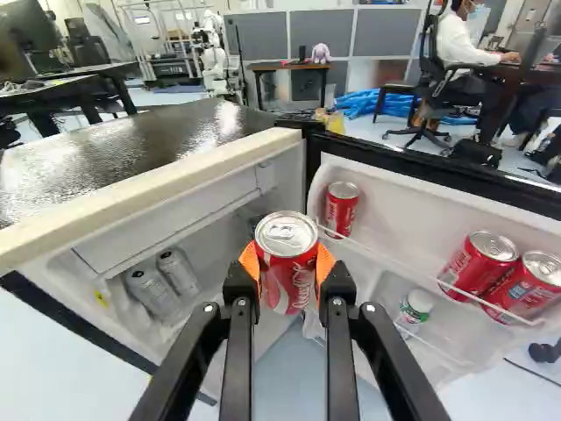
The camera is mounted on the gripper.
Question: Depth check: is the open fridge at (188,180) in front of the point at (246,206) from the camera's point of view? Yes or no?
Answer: Yes

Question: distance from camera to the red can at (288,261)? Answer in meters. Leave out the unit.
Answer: 0.166

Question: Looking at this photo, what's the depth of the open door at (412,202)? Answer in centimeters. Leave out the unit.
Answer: 33.0

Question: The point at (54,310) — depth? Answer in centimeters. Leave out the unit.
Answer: 23.7

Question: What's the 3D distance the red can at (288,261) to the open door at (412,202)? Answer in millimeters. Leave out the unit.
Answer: 262

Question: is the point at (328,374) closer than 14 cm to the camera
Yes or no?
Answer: Yes

